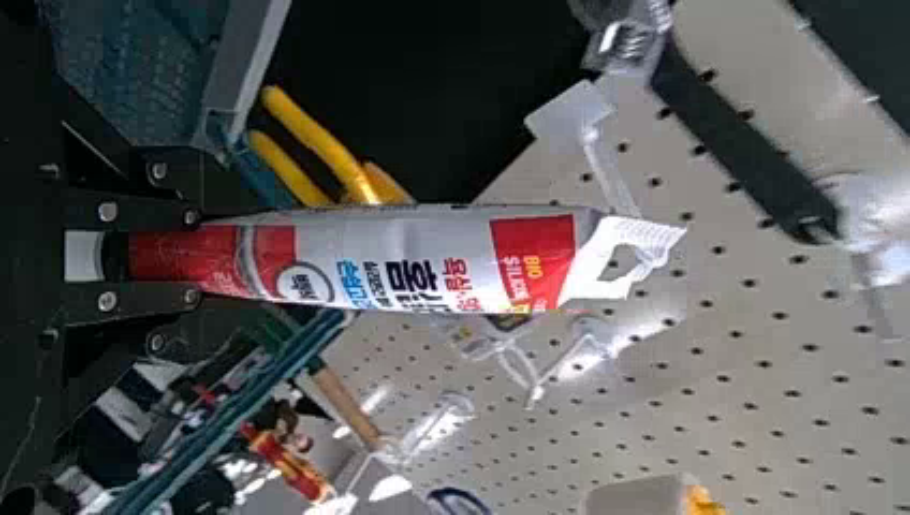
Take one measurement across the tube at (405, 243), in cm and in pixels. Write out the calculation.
True size ~ 2.2 cm
Endpoints: (405, 207), (405, 310)
Apparent size = 310 - 207 = 103 px
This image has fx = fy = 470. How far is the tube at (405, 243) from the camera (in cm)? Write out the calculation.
Distance = focal length * true size / apparent size = 470 * 2.2 / 103 = 10.0 cm
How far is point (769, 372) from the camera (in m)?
0.31
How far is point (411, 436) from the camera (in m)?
0.55
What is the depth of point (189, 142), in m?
0.26
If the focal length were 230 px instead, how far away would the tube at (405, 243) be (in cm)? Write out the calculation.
Distance = focal length * true size / apparent size = 230 * 2.2 / 103 = 4.9 cm
